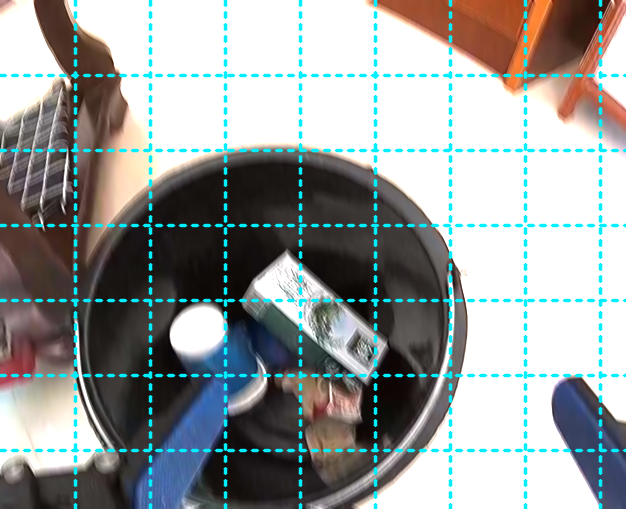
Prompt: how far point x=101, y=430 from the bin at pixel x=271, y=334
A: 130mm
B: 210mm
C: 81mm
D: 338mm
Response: B

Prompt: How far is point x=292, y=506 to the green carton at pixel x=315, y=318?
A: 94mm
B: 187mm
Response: B

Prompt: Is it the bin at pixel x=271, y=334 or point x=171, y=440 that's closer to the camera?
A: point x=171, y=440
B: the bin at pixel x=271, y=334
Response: A

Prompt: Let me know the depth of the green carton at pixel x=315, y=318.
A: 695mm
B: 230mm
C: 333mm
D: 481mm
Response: C

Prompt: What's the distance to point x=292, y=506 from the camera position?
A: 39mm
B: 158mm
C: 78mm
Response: B

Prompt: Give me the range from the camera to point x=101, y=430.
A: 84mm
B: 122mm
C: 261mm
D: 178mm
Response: D

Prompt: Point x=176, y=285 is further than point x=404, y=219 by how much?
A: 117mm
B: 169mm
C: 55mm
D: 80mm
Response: D

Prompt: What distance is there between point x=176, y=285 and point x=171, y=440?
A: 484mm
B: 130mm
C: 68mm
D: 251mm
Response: D

